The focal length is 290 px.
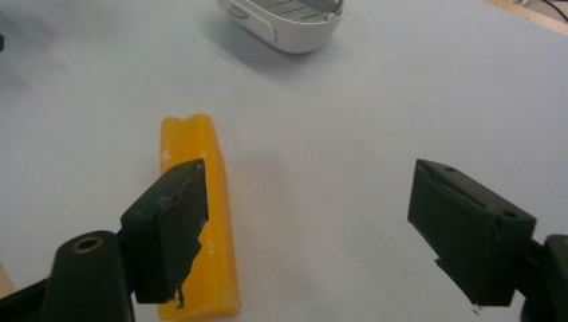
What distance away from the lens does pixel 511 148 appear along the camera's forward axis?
0.242m

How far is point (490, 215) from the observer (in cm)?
6.5

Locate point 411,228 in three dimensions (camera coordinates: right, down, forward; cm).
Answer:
(9.2, 4.9, 20.8)

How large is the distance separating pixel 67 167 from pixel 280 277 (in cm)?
18.9

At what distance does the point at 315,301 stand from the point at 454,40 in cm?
29.5

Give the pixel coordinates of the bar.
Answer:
(219,258)

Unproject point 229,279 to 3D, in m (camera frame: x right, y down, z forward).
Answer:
(-0.028, 0.063, 0.154)

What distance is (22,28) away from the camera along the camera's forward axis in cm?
30.7

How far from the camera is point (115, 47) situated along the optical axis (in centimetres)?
29.6

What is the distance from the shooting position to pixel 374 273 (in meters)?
0.193

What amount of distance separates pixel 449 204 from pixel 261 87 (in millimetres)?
218

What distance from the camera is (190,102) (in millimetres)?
261

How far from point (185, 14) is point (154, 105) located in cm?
12.9

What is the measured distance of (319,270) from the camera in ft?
0.636

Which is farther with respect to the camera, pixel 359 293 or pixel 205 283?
pixel 359 293

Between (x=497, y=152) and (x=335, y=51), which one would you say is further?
(x=335, y=51)

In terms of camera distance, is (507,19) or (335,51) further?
(507,19)

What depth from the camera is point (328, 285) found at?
7.46 inches
